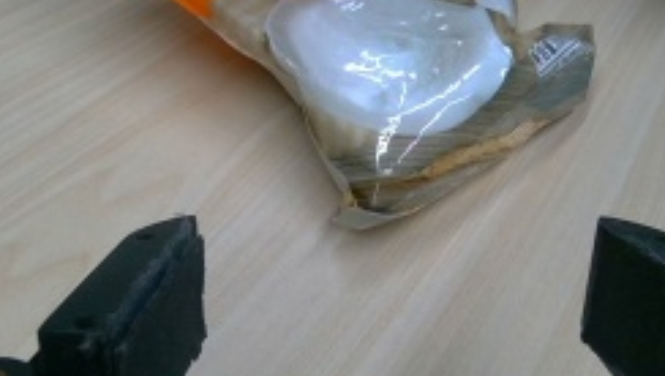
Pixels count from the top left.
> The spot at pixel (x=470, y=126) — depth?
Around 20.3cm.
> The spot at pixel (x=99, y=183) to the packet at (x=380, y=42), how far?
Around 10.9cm.
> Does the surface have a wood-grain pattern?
Yes, it does.
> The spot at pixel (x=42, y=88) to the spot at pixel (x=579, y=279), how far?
Around 21.0cm.
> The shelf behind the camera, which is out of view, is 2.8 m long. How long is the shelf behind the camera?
2.8 m
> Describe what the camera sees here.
A shiny, crinkled packet with a whitish rounded area and brownish edges lies on a pale wood-grain surface, cut off by the top of the view. A bit of orange shows at the top left. Two black gripper fingers reach in from the lower left and lower right.
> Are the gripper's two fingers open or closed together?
The gripper's fingers are open, with a wide gap between them.
